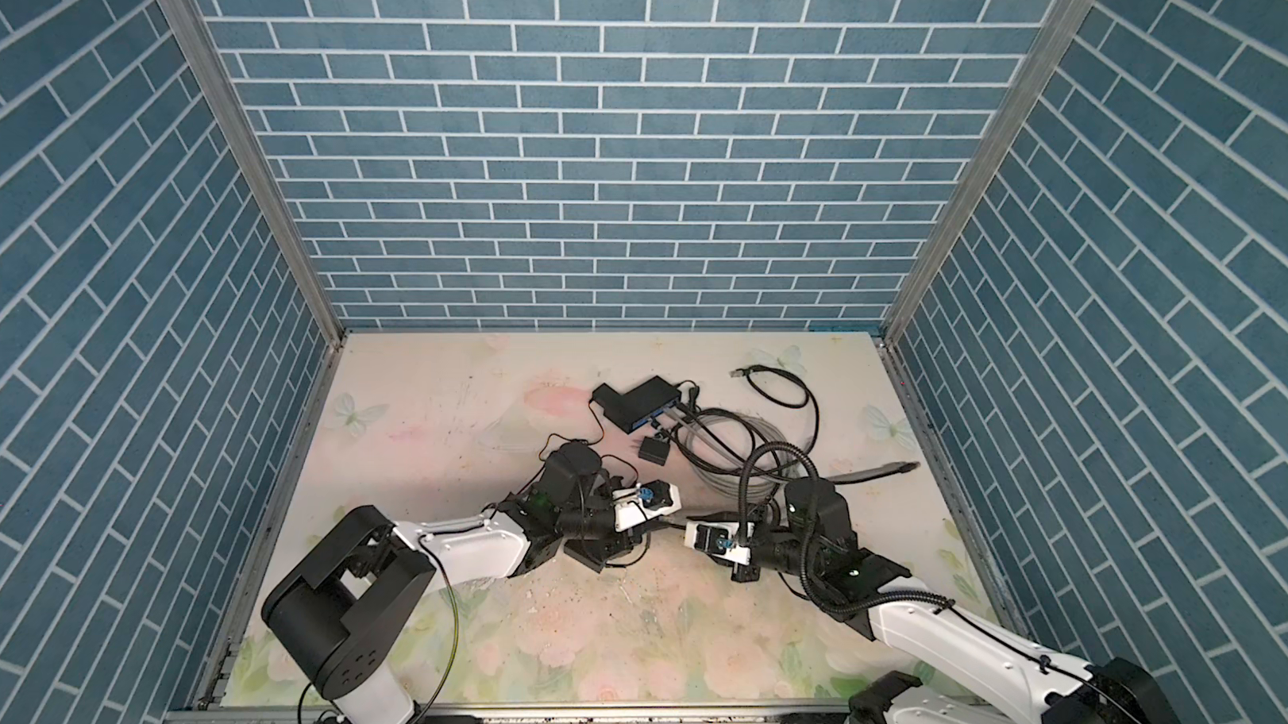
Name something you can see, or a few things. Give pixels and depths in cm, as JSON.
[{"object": "small black power adapter", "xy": [653, 449], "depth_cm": 103.7}]
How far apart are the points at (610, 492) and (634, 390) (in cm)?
33.7
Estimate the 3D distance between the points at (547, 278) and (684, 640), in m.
0.707
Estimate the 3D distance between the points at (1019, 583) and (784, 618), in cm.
38.4
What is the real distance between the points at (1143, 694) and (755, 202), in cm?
83.3
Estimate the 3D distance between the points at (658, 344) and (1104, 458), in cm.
72.4
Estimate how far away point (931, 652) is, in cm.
55.2
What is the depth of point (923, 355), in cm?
117.1
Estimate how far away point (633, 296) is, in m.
1.214
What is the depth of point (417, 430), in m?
1.081
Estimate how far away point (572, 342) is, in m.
1.236
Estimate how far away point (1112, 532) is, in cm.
74.6
